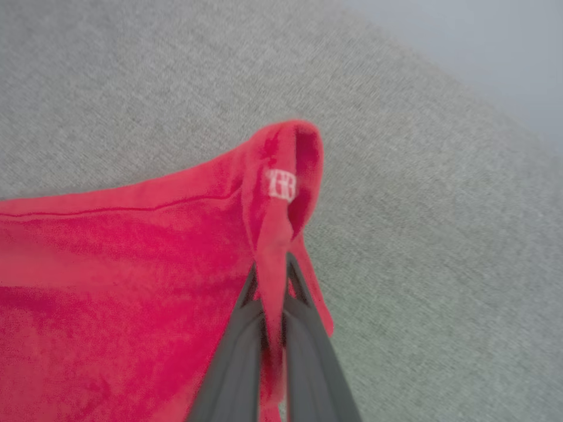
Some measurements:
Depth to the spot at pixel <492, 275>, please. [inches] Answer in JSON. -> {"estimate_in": 6.0}
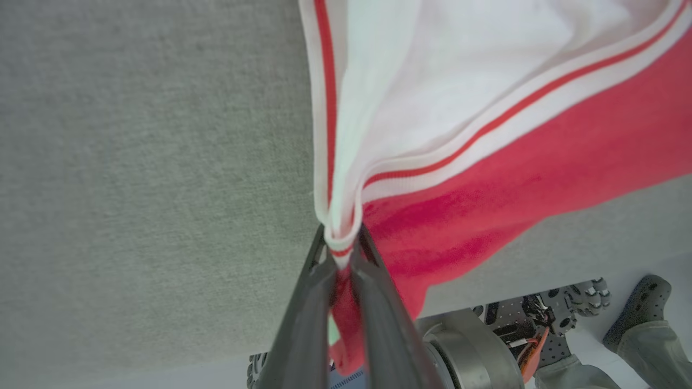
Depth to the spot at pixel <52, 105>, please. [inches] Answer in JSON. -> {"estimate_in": 3.6}
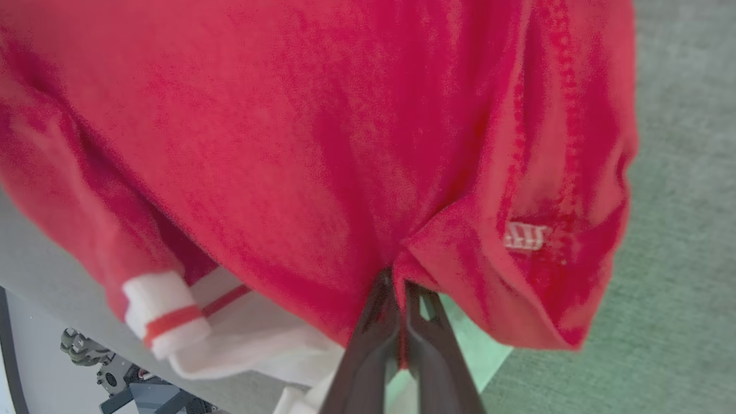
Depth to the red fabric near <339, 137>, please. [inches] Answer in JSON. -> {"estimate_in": 3.6}
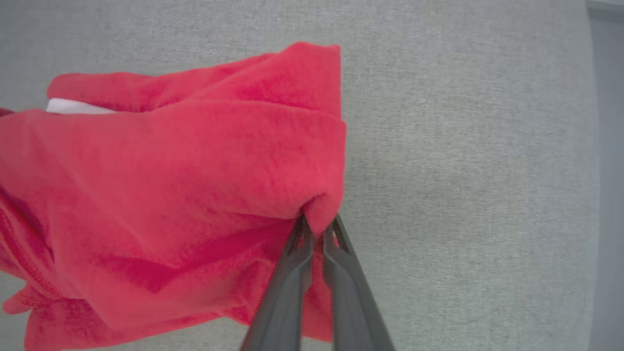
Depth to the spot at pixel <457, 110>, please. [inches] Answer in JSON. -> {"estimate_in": 7.0}
